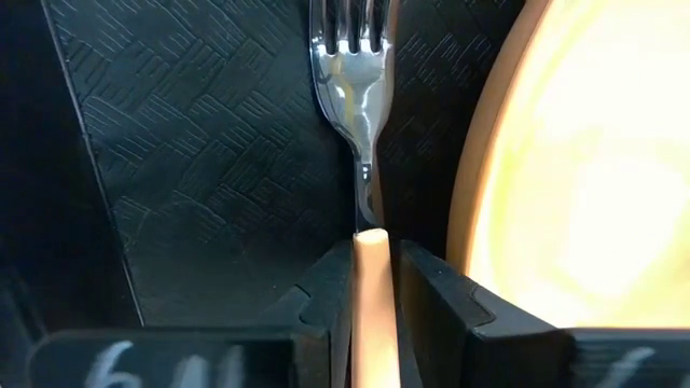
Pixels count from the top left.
point column 569, row 236 or point column 98, row 184 in front: Point column 98, row 184.
lens-to-point column 287, row 116 distance: 0.096 meters.
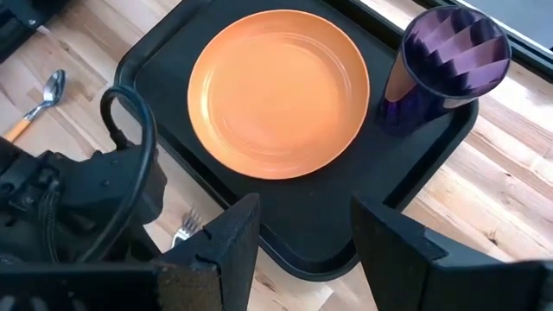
point column 262, row 29 or point column 478, row 108 in front: Point column 478, row 108.
lens-to-point column 240, row 98 distance: 0.417 meters.
